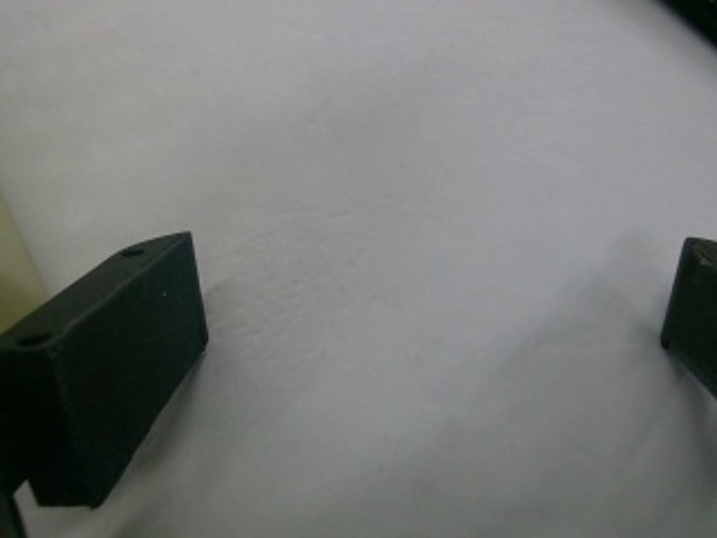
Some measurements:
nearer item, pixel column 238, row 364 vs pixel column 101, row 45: Pixel column 238, row 364.
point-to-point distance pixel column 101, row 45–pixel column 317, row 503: 12.6 cm.
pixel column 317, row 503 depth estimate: 8.6 cm.
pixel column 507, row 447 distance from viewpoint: 8.8 cm.
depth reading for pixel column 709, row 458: 8.4 cm.
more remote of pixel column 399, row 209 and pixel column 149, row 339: Pixel column 399, row 209.
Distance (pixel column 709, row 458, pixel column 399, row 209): 7.8 cm.
